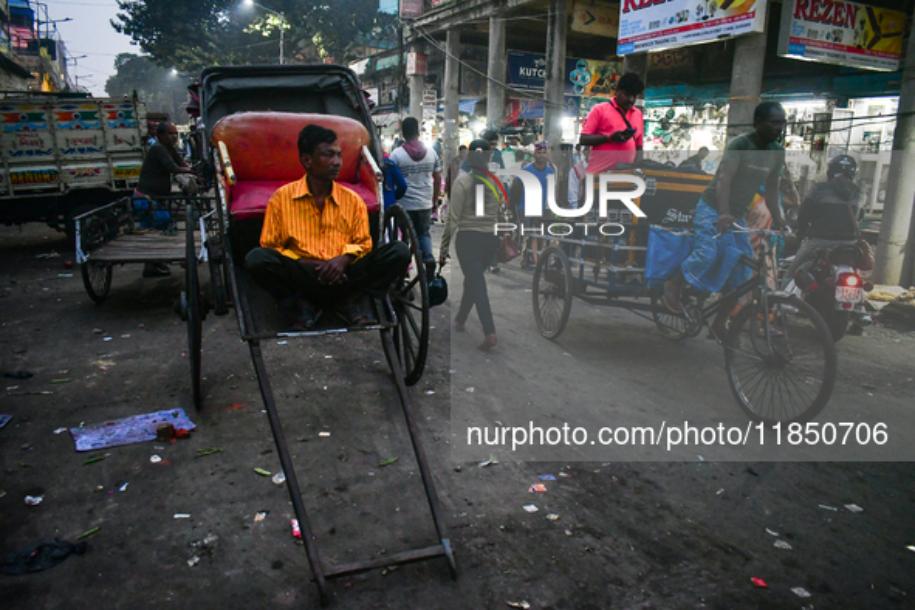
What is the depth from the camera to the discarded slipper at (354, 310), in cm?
371.6
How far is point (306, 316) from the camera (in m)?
3.598
